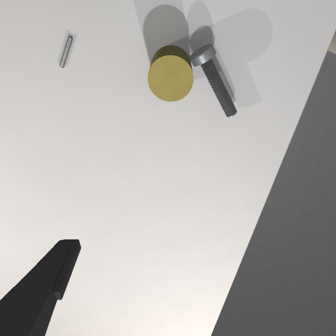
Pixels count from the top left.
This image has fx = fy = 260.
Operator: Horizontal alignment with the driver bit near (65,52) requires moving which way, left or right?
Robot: left
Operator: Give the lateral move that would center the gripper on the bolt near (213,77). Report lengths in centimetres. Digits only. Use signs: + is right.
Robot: 3.3
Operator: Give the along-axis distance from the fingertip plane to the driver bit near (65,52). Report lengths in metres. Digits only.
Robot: 0.267
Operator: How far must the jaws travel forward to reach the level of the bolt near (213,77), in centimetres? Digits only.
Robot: 25.1
